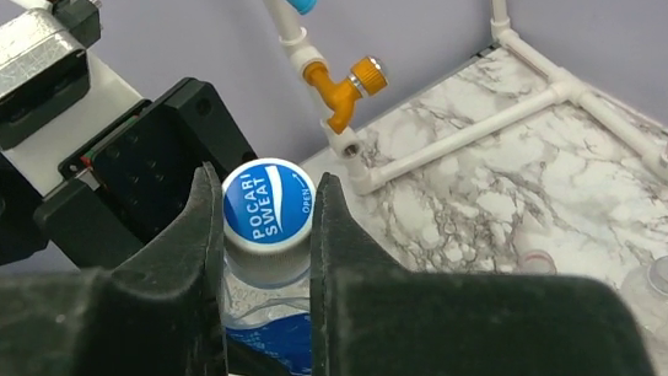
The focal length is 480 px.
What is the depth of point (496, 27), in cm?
88.6
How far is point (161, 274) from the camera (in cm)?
7.6
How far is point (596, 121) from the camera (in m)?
0.725
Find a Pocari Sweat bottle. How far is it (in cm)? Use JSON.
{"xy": [268, 192], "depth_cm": 12.3}
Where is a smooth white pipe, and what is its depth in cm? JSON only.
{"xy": [555, 94], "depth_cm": 75.4}
